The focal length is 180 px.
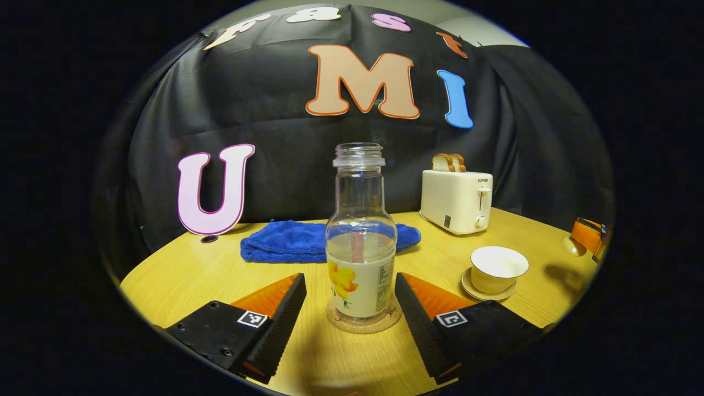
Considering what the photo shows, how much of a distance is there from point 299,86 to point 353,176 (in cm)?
49.3

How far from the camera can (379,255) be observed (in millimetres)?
128

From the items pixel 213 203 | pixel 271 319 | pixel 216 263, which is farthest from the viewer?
pixel 213 203

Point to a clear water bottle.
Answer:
(359, 242)

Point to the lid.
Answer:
(572, 245)

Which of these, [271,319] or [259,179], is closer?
[271,319]

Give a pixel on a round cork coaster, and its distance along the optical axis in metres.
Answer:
(344, 325), 0.152 metres

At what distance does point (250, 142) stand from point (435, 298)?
0.596 metres

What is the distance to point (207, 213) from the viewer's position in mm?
420

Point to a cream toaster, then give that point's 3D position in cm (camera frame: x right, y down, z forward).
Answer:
(457, 201), at (25.6, -0.1, 38.2)

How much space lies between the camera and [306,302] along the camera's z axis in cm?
19.8

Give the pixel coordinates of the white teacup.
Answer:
[498, 268]

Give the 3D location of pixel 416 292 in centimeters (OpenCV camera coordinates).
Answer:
(4.5, 7.5, 10.6)

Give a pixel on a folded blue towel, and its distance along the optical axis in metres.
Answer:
[307, 242], 0.335 metres

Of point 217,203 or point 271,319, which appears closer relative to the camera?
point 271,319

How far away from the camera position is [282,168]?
506 millimetres

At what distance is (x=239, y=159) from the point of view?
1.498 ft

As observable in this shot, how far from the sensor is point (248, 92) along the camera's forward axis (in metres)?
0.385

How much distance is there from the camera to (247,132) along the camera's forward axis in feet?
1.451

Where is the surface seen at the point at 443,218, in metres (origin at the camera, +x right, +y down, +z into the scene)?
(0.248, 0.054, 0.443)

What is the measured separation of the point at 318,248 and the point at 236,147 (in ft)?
1.481

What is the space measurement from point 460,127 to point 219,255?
92.2cm

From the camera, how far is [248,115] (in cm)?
42.1
